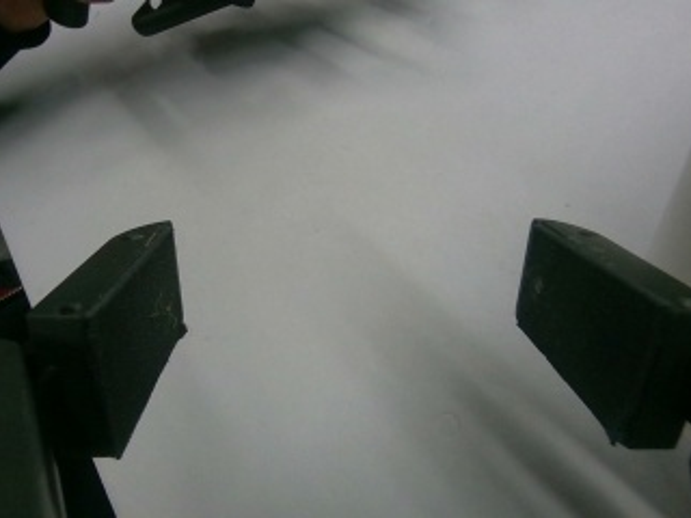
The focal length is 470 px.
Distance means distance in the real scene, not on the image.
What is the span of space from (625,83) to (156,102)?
0.24m

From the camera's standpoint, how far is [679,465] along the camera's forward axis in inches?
4.83

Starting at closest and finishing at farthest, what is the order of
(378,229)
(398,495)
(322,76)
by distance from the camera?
1. (398,495)
2. (378,229)
3. (322,76)

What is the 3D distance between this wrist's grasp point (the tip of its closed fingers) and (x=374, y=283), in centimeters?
6.1

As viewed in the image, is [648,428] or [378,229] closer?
[648,428]

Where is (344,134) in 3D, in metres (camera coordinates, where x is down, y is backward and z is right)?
(-0.058, -0.222, -0.001)

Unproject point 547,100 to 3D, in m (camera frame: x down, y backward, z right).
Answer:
(-0.067, -0.203, 0.085)

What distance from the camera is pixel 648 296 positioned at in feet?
0.24

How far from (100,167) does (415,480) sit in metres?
0.23

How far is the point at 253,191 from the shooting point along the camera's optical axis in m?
0.22

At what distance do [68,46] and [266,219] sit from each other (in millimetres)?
281

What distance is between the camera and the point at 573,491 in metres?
0.12

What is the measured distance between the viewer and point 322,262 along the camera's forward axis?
7.25 inches

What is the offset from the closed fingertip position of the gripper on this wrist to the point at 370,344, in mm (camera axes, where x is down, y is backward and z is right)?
(23, -48, 6)

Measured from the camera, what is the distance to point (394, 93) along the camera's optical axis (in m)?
0.23

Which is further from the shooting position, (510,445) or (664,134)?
(664,134)

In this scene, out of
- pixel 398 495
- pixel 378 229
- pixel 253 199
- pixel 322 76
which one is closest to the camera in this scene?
pixel 398 495

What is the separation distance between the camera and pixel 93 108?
0.29m

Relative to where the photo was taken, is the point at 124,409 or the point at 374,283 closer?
the point at 124,409

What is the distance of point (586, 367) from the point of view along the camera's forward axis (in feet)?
0.28

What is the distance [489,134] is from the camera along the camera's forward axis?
0.20 meters

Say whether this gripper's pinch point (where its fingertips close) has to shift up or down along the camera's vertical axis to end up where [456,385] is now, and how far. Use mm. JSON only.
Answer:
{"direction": "down", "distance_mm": 32}

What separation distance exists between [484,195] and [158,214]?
149 millimetres

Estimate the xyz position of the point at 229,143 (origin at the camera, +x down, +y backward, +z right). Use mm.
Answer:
(-60, -239, -60)

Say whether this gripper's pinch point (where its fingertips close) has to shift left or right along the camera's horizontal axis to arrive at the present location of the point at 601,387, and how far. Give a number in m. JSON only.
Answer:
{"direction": "right", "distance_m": 0.042}

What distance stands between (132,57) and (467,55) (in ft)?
0.75

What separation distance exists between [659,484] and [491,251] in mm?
81
